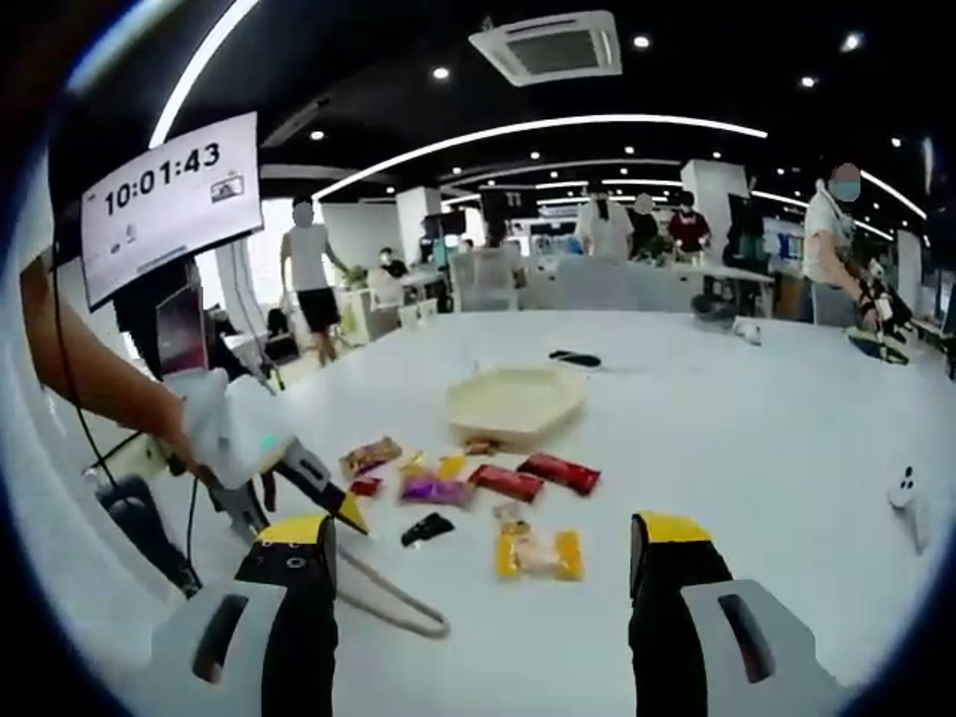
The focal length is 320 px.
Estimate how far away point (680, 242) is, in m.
3.169
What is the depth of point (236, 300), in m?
3.556
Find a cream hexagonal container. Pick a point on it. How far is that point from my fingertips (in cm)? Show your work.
Where the fingertips would meet: pixel (510, 499), depth ≈ 12.8 cm
Cream hexagonal container: pixel (520, 404), depth ≈ 50.3 cm
Forward = object depth - fingertip depth = 50.3 - 12.8 = 37.5 cm
Right of the fingertips ≈ 4.7 cm
Down from the fingertips ≈ -0.2 cm
Straight-line distance = √(forward² + right² + down²) = √(37.5² + 4.7² + (-0.2)²) = 37.8 cm
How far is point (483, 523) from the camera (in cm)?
29.2
